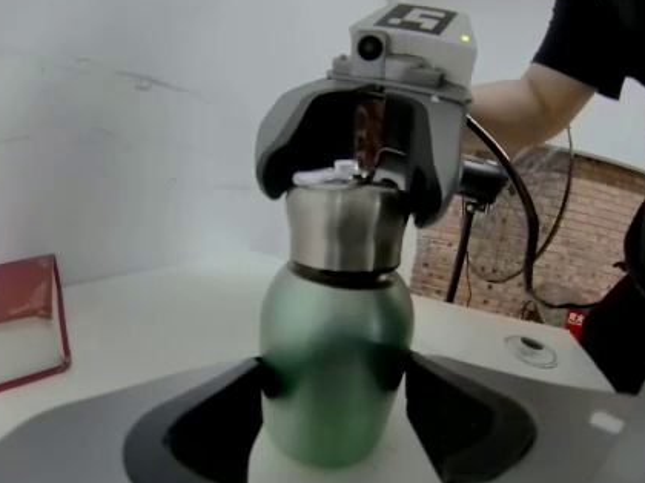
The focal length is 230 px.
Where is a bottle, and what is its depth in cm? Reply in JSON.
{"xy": [335, 324], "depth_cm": 9.0}
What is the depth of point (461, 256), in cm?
85.6
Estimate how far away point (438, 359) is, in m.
0.097
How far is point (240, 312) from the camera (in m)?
0.248
